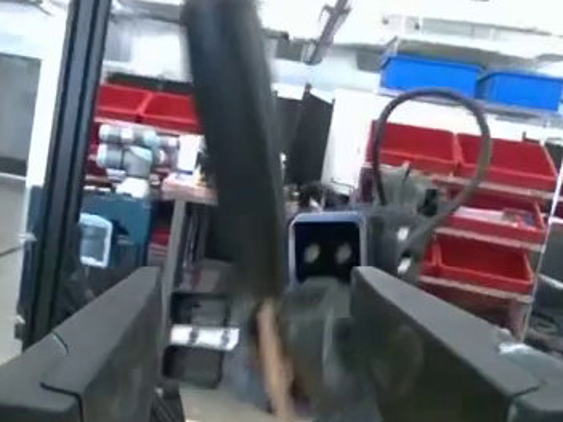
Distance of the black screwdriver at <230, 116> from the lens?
16.7 cm
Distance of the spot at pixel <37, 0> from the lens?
438.5 cm
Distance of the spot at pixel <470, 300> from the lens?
345.2 cm
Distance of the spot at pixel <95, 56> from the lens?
51.6 cm
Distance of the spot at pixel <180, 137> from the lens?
247.1 cm
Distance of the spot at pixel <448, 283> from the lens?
343.2 cm
